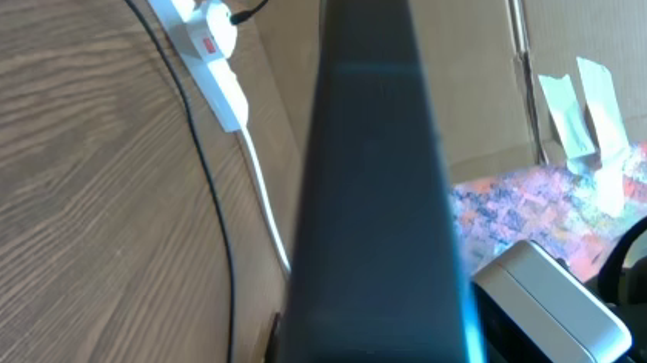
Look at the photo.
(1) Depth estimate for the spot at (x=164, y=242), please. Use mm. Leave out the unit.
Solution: 415
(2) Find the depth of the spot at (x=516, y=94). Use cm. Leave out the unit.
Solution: 89.2
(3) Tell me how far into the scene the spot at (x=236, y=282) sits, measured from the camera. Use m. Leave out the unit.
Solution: 0.537
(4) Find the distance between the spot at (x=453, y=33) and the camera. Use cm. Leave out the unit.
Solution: 85.6
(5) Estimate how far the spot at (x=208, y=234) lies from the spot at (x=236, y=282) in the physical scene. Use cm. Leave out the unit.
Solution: 7.0
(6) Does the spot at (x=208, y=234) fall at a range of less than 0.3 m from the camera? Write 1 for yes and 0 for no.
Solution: 0
